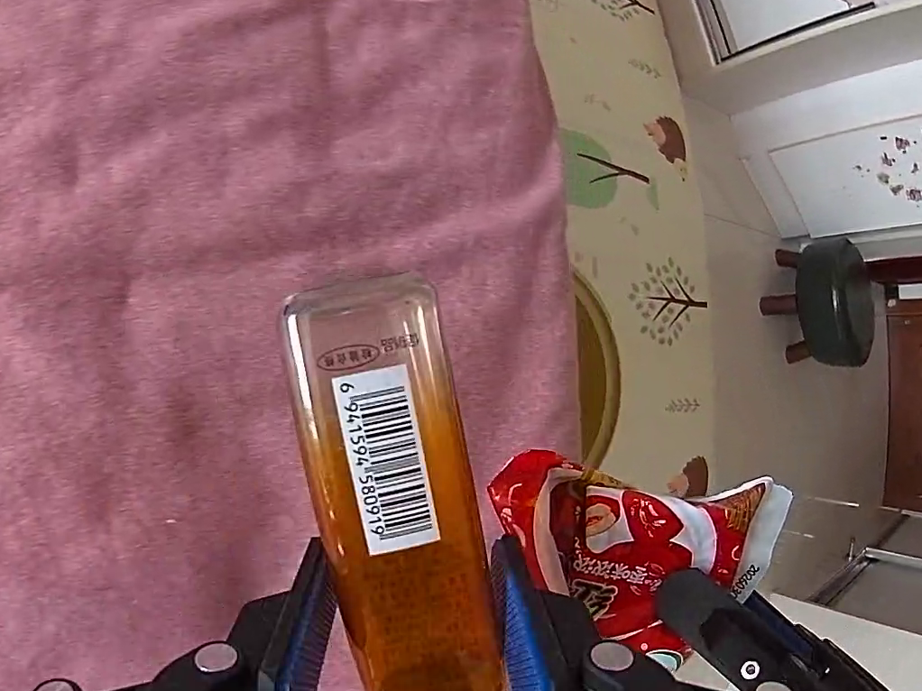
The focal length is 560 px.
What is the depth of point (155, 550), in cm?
18.5
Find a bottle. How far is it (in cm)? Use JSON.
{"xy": [378, 422], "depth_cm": 9.3}
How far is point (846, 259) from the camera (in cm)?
104.0
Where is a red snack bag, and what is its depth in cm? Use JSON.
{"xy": [599, 540], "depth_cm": 14.9}
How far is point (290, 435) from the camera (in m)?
0.21
